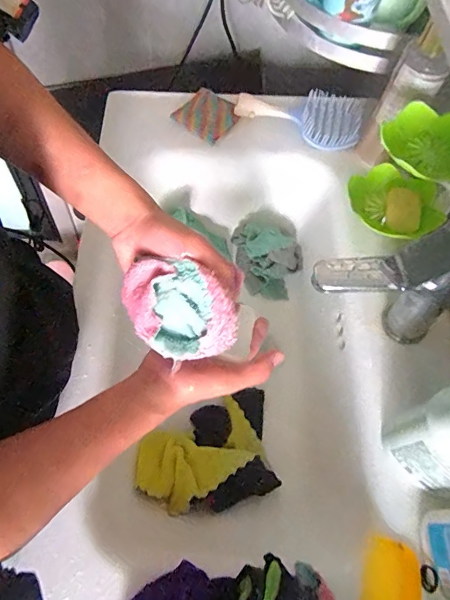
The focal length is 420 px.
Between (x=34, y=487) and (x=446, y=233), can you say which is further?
(x=446, y=233)

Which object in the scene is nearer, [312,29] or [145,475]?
[145,475]

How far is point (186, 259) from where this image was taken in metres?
0.349

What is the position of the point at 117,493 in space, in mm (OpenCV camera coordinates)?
(-124, 215, 459)

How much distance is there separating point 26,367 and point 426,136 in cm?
49.2

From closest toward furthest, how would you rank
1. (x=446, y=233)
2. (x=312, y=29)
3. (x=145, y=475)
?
(x=446, y=233) < (x=145, y=475) < (x=312, y=29)

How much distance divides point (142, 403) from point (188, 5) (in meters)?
0.721

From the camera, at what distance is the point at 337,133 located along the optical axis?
2.138 feet

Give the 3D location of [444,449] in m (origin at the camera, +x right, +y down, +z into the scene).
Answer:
(0.180, 0.126, 0.387)

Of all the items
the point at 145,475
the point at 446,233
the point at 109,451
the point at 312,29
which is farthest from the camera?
the point at 312,29

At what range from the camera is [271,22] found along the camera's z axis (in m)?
0.771

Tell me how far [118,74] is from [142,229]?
662 mm

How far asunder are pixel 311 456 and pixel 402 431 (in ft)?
0.494

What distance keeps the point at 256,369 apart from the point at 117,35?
74.4 cm

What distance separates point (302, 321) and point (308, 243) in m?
0.130

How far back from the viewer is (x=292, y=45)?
791mm

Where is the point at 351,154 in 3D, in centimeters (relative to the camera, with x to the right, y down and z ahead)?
(17.9, -21.5, 65.0)

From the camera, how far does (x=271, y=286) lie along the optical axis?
67.4cm

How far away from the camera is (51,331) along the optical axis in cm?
42.1

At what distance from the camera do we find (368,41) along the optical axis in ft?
1.972

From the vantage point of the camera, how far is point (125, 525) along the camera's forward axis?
431mm

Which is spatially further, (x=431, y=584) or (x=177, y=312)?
(x=431, y=584)

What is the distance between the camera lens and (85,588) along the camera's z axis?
0.377 m
